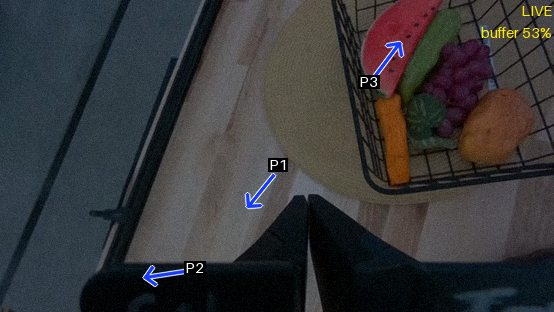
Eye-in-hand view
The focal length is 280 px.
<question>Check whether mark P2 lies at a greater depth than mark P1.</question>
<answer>No.</answer>
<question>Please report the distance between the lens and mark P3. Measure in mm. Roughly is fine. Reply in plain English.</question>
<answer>About 349mm.</answer>
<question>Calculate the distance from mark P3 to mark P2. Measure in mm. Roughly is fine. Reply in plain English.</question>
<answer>Approximately 389mm.</answer>
